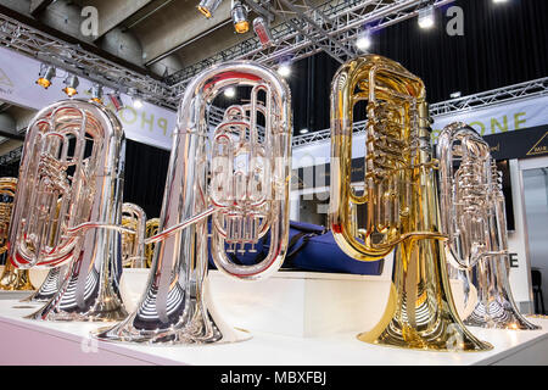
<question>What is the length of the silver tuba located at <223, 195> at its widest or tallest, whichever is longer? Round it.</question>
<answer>0.9 m</answer>
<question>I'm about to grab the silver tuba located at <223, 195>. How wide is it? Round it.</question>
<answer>0.4 m</answer>
